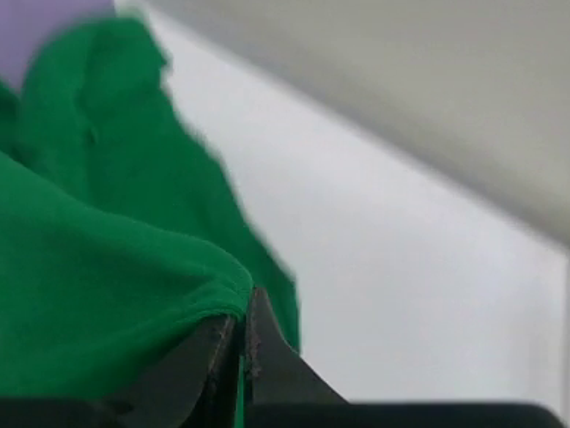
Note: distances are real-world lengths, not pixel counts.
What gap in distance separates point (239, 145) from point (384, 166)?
0.616 feet

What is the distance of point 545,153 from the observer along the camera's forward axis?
62.1cm

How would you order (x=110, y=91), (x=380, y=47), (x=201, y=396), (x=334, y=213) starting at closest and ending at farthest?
(x=201, y=396), (x=110, y=91), (x=380, y=47), (x=334, y=213)

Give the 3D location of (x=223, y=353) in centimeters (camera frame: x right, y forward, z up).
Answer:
(-1.1, 10.2, -2.5)

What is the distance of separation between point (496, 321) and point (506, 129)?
238mm

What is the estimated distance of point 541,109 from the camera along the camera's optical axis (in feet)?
1.833

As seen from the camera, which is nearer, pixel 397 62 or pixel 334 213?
pixel 397 62

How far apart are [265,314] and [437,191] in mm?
609

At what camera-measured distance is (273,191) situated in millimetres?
569

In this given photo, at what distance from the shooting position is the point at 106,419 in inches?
1.45

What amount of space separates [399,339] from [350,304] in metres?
0.071

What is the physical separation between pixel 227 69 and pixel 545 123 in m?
0.320

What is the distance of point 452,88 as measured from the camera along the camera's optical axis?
0.560m

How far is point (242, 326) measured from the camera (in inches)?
4.65

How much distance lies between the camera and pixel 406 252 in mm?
644

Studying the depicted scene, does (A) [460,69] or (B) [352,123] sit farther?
(B) [352,123]

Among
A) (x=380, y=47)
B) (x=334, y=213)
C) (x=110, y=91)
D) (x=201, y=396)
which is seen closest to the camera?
(x=201, y=396)

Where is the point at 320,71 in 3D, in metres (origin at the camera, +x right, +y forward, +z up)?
(0.034, 0.578, 0.141)

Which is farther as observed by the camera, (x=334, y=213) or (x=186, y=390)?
(x=334, y=213)

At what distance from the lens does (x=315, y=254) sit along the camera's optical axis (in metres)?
0.576

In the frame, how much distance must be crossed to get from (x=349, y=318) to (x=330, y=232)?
0.294 ft

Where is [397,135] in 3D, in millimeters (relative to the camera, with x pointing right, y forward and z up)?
(125, 649, 87)

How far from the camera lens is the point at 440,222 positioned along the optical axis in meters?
0.689
